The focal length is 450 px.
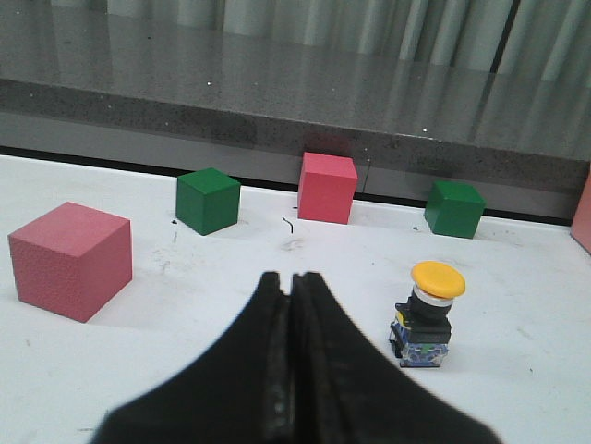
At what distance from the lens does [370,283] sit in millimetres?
432

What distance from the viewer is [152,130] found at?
556 millimetres

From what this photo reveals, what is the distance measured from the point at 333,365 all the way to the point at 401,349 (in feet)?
0.943

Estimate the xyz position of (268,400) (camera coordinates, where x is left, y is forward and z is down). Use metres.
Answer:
(0.004, 0.066, 0.029)

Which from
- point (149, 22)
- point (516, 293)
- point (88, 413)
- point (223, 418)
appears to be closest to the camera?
point (223, 418)

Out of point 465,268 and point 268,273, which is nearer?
point 268,273

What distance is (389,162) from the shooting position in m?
0.568

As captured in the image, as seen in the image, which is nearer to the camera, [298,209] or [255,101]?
[298,209]

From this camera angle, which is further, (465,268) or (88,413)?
(465,268)

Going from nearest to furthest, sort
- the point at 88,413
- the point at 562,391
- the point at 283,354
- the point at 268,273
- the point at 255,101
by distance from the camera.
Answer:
1. the point at 283,354
2. the point at 268,273
3. the point at 88,413
4. the point at 562,391
5. the point at 255,101

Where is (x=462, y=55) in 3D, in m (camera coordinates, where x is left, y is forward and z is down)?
(-0.419, 1.152, -0.369)

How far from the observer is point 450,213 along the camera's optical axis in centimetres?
52.4

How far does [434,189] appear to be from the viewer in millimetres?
551

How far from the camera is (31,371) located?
29.4 centimetres

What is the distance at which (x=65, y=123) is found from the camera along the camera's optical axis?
0.554 metres

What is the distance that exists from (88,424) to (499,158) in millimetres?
508

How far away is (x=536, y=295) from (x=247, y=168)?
1.163ft

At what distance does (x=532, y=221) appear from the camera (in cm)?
60.9

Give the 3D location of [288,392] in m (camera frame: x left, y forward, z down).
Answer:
(0.001, 0.081, 0.034)

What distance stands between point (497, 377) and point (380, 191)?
0.288 metres

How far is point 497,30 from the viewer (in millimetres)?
1106

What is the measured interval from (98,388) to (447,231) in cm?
39.8

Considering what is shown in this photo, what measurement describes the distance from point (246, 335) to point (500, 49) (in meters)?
1.241
